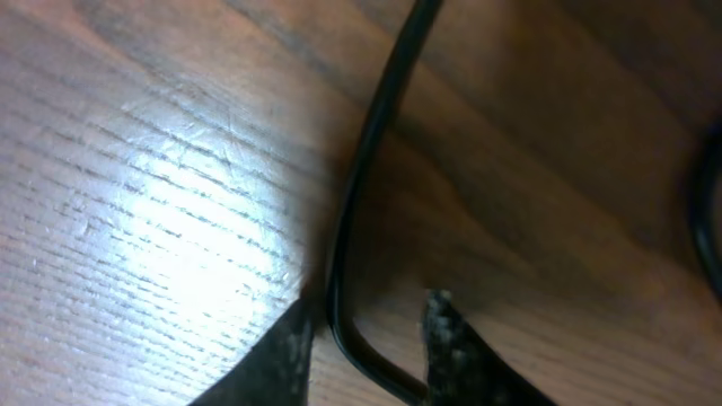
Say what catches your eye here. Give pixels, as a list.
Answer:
- black cable (372, 147)

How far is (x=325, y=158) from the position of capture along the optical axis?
82 mm

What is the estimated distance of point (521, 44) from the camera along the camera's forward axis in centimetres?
7.5

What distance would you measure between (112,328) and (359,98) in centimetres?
8.8

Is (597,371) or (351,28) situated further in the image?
(597,371)

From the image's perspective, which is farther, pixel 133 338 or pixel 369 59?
pixel 133 338

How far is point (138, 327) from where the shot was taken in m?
0.096

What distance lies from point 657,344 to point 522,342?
0.040 m

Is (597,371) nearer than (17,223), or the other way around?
(17,223)

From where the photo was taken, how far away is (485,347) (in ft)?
0.234

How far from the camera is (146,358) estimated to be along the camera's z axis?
10.0 centimetres

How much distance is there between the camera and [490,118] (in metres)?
0.080

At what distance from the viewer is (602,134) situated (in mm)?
82

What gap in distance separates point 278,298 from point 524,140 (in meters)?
0.071

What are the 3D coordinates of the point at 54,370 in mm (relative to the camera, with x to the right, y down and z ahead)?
(-84, 47, 101)

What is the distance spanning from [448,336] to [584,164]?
0.167 feet

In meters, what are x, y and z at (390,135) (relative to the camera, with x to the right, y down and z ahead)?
(0.007, -0.014, 0.081)

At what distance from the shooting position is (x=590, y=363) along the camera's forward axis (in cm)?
10.6
